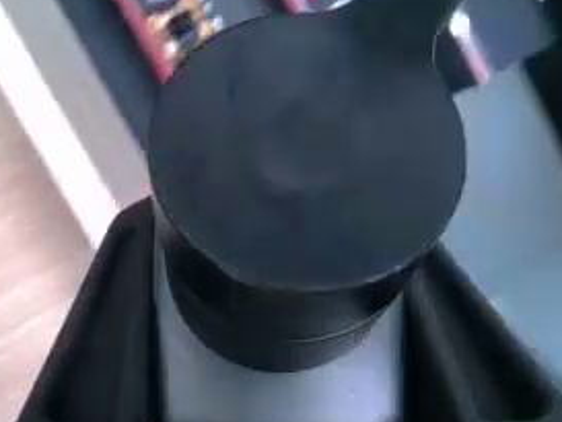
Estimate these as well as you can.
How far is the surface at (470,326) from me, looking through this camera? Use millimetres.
It's roughly 94mm from the lens.
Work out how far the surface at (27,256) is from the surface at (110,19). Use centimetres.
About 179.1cm apart.
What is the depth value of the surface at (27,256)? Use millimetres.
That's 600mm.
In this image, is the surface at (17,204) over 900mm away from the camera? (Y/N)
N
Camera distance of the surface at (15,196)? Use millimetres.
Estimated at 592mm.
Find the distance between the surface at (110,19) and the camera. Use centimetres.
It's about 222.3cm away.
